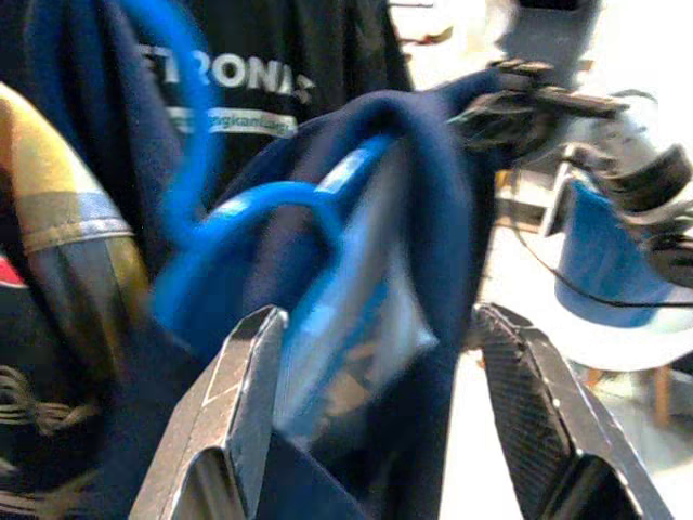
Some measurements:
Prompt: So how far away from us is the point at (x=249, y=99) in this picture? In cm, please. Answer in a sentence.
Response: In camera coordinates, the point at (x=249, y=99) has a depth of 46.4 cm.

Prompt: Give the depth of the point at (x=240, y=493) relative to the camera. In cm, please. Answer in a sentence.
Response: The distance between the lens and the point at (x=240, y=493) is 7.0 cm.

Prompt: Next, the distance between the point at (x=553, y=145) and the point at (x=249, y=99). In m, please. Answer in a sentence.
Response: The vector from the point at (x=553, y=145) to the point at (x=249, y=99) has a length of 0.329 m.

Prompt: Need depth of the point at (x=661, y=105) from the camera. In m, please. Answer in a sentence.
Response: The point at (x=661, y=105) is at a depth of 0.296 m.

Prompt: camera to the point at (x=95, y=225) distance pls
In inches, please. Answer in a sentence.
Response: In camera coordinates, the point at (x=95, y=225) has a depth of 6.3 in.

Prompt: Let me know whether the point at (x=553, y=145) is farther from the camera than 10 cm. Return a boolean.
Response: True

